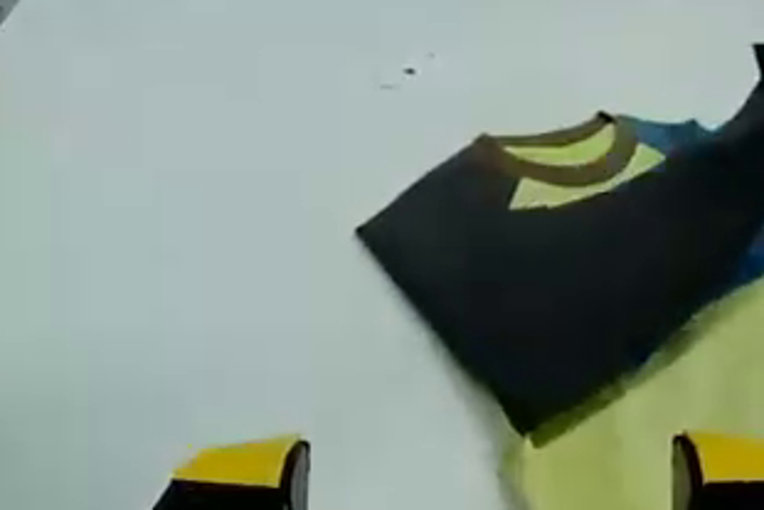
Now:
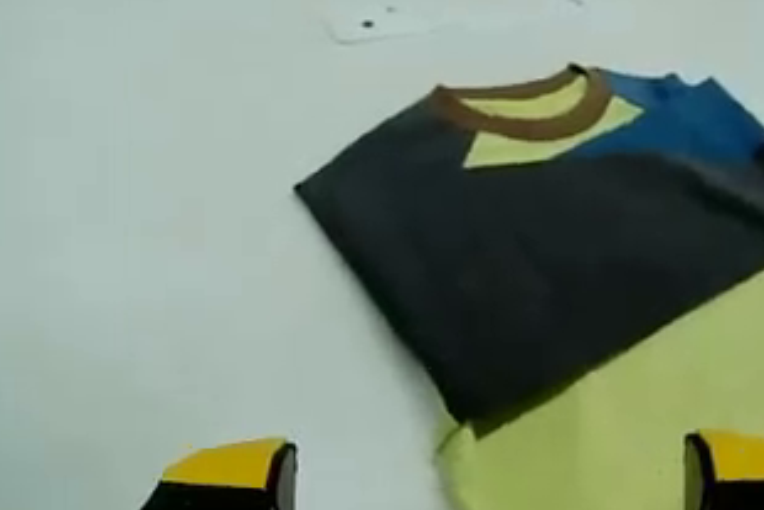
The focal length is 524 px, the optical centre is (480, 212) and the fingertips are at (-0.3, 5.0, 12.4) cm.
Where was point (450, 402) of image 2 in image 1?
[513, 419]
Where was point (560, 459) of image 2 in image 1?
[606, 465]
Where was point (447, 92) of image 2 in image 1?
[490, 140]
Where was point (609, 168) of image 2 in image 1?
[636, 207]
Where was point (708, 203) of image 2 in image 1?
[723, 234]
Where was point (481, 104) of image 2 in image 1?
[522, 152]
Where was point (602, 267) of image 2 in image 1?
[633, 297]
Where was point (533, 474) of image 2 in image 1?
[584, 479]
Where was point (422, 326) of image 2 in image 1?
[481, 353]
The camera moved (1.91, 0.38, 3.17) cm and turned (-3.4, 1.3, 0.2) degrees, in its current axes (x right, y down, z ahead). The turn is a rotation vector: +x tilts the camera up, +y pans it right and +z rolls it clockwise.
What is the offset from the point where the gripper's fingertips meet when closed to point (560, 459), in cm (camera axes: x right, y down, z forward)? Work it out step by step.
Match in image 1: (606, 465)
Lens distortion: too large to triangulate
Estimated depth: about 19.0 cm
Right of the camera: about 3.2 cm
Down from the camera: about 9.8 cm
From the fingertips = (right, down, depth) - fingertips = (3.2, 9.8, 19.0) - (-0.3, 5.0, 12.4) = (3.5, 4.8, 6.6) cm
Between the fingers? no
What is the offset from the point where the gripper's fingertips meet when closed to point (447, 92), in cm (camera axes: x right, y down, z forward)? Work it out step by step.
Match in image 1: (490, 140)
Lens distortion: small
With the camera's turn undone = (490, 140) rotated by (3.4, -1.3, -0.2) degrees = (478, 108)
Shift in x = 478 - 447 = 31 px
Pixels from centre = 478 - 480 = -2 px
Depth = (focal length * move right - pixels from centre * move ahead) / shift = (524 * 1.91 - (-2) * 3.17) / 31 = (1000.84 - (-6.34)) / 31 = 1007.18 / 31 = 32.5 cm
Right of the camera = (x - centre x) * depth / focal length = (447 - 480) * 32.5 / 524 = -2.0 cm
Down from the camera = (y - centre y) * depth / focal length = (92 - 212) * 32.5 / 524 = -7.4 cm
From the fingertips = (right, down, depth) - fingertips = (-2.0, -7.4, 32.5) - (-0.3, 5.0, 12.4) = (-1.7, -12.4, 20.1) cm
Between the fingers? no
